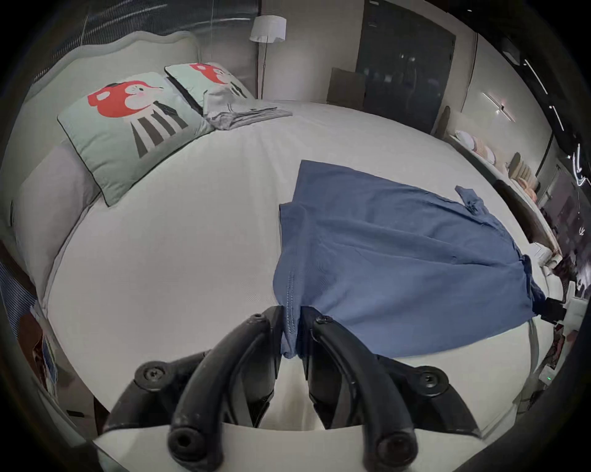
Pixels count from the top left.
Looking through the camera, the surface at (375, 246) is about 0.208 m away.
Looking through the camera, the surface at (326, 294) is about 0.167 m away.
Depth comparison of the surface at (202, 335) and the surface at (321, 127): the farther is the surface at (321, 127).
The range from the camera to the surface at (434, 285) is 0.172 m.
